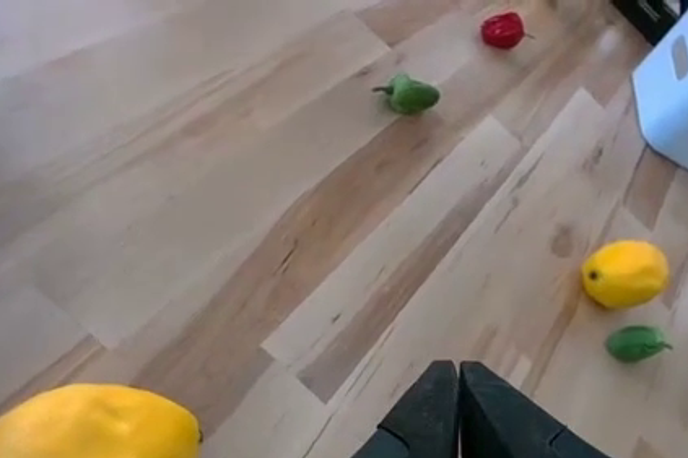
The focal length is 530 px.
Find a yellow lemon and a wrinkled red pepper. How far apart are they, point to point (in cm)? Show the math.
Yellow lemon: at (625, 268), depth ≈ 36.1 cm
Wrinkled red pepper: at (501, 26), depth ≈ 45.9 cm
Offset in the image plane ≈ 22.8 cm
Depth offset = 45.9 - 36.1 = 9.8 cm
Straight-line distance = √(offset in the image plane² + depth offset²) = √(22.8² + 9.8²) = 24.8 cm
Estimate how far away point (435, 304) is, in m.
0.32
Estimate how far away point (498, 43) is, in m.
0.47
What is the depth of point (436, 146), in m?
0.38
